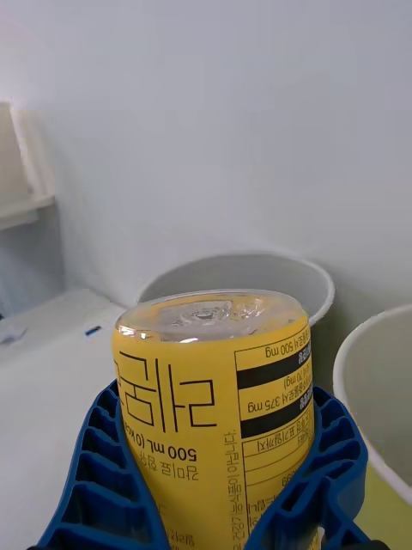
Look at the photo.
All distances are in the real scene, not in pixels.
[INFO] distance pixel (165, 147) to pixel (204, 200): 10cm
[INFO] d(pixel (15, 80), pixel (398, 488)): 92cm
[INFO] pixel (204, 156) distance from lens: 45cm
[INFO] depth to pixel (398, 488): 15cm
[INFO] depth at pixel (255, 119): 38cm
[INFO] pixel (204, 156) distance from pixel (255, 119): 9cm
